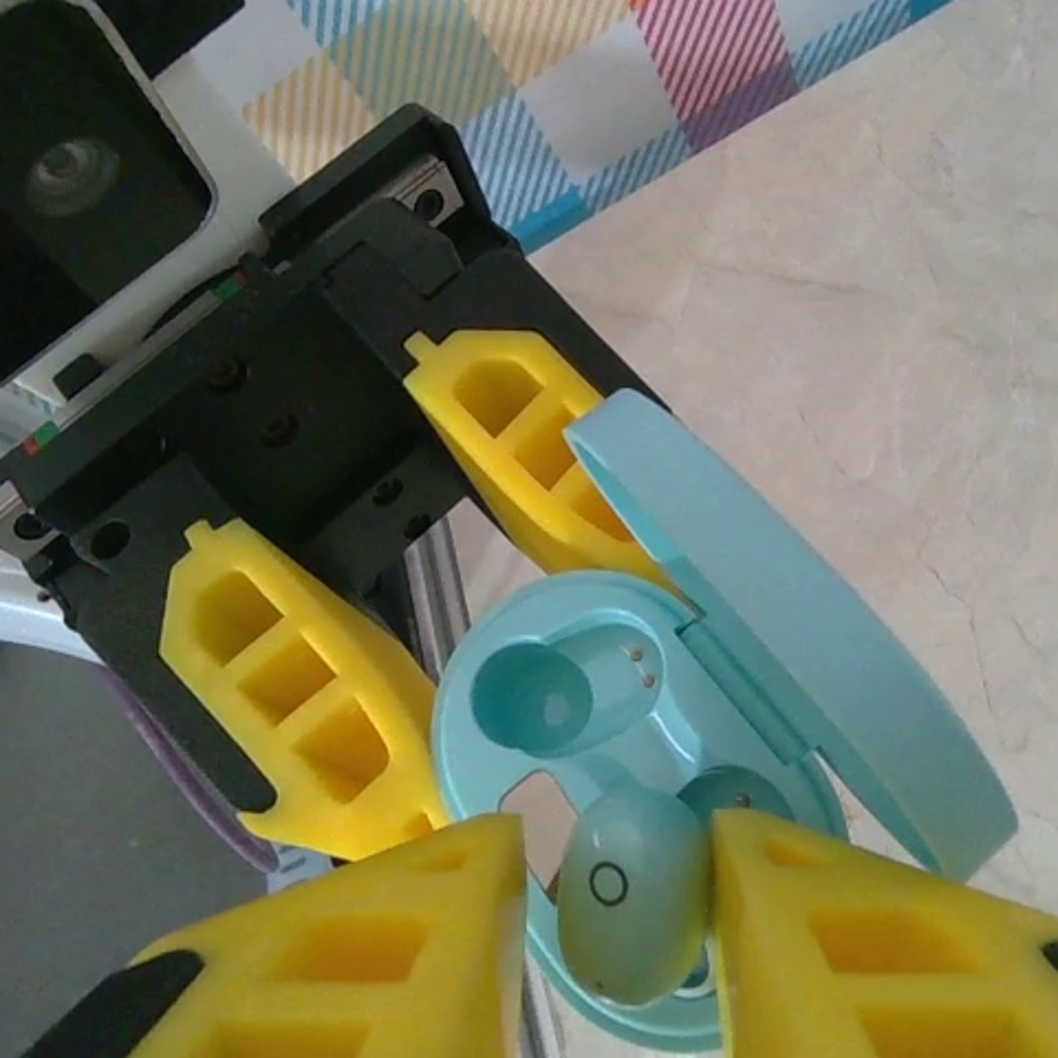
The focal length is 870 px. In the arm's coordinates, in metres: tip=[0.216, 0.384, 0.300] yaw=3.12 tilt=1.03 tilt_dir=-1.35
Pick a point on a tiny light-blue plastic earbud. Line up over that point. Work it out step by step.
Tiny light-blue plastic earbud: at (635, 876)
Where the gripper would land: (616, 858)
Gap right in the picture ≈ 0.005 m
Gap up in the picture ≈ -0.004 m
Picture right, in the arm's axes = (cos(yaw), sin(yaw)) = (cos(3.12), sin(3.12)) = (-1.000, 0.022)
Picture up, in the arm's axes = (-sin(yaw), cos(yaw)) = (-0.022, -1.000)
Move = gap right × picture right + gap up × picture up = 0.005 × (-1.000, 0.022) + (-0.004) × (-0.022, -1.000) = (-0.005, 0.004) m
New position = tip + move = (0.216, 0.384) + (-0.005, 0.004) = (0.211, 0.388) m
Distance to move = √((-0.005)² + 0.004²) = 0.006 m
Lined up before moving (within 0.02 m)? 0.006 < 0.02, so yes
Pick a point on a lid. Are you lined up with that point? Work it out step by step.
Lid: at (829, 671)
Where the gripper would land: (616, 858)
Gap right in the picture ≈ 0.028 m
Gap up in the picture ≈ 0.009 m
Picture right, in the arm's axes = (cos(yaw), sin(yaw)) = (cos(3.12), sin(3.12)) = (-1.000, 0.022)
Picture up, in the arm's axes = (-sin(yaw), cos(yaw)) = (-0.022, -1.000)
Move = gap right × picture right + gap up × picture up = 0.028 × (-1.000, 0.022) + 0.009 × (-0.022, -1.000) = (-0.028, -0.008) m
New position = tip + move = (0.216, 0.384) + (-0.028, -0.008) = (0.188, 0.376) m
Distance to move = √((-0.028)² + (-0.008)²) = 0.029 m
Lined up (within 0.02 m)? 0.029 ≥ 0.02, so no
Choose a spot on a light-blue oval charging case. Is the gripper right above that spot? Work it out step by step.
Light-blue oval charging case: at (600, 682)
Where the gripper would land: (616, 858)
Gap right in the picture ≈ -0.005 m
Gap up in the picture ≈ 0.023 m
Picture right, in the arm's axes = (cos(yaw), sin(yaw)) = (cos(3.12), sin(3.12)) = (-1.000, 0.022)
Picture up, in the arm's axes = (-sin(yaw), cos(yaw)) = (-0.022, -1.000)
Move = gap right × picture right + gap up × picture up = -0.005 × (-1.000, 0.022) + 0.023 × (-0.022, -1.000) = (0.004, -0.023) m
New position = tip + move = (0.216, 0.384) + (0.004, -0.023) = (0.220, 0.361) m
Distance to move = √(0.004² + (-0.023)²) = 0.023 m
Lined up (within 0.02 m)? 0.023 ≥ 0.02, so no
